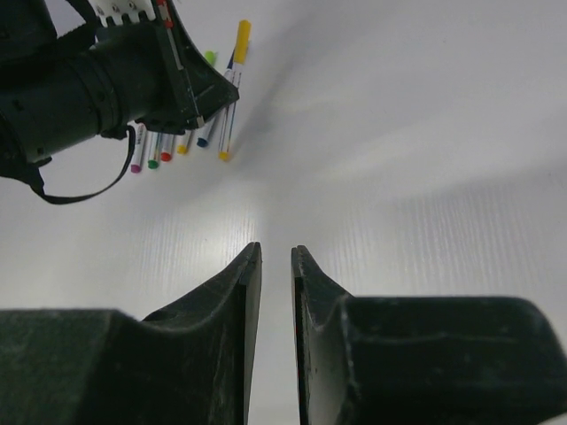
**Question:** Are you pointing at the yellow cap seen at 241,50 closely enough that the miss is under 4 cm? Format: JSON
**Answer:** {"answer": false}

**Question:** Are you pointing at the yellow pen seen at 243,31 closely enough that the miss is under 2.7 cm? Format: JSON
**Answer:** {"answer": false}

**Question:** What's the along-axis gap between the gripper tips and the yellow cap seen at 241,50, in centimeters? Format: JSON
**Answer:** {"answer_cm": 27}

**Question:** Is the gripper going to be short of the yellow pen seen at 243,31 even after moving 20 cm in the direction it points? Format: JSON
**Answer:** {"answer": true}

